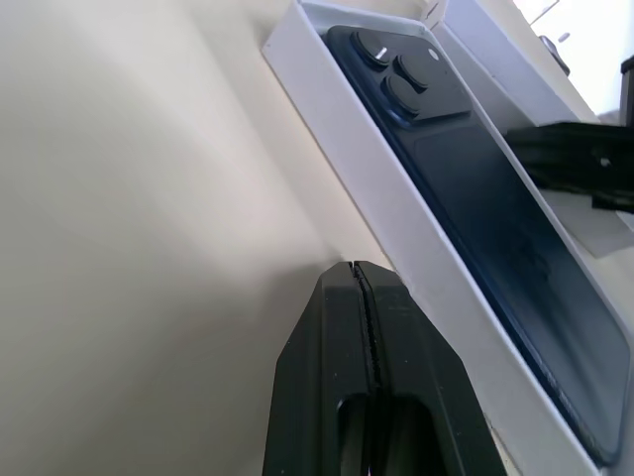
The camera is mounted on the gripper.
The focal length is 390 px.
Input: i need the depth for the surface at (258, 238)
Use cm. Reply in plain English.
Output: Looking through the camera, the surface at (258, 238) is about 10.2 centimeters away.
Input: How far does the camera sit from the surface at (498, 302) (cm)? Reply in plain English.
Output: In camera coordinates, the surface at (498, 302) has a depth of 10.2 centimeters.
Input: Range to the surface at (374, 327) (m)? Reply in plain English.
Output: The camera sees the surface at (374, 327) at a depth of 0.066 meters.
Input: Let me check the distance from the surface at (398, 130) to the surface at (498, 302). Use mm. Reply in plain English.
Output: The direct distance between the surface at (398, 130) and the surface at (498, 302) works out to 55 millimeters.
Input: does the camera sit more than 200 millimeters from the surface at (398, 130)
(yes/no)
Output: No
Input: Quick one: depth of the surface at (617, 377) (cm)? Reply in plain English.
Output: The estimated depth of the surface at (617, 377) from the camera is 12.8 centimeters.
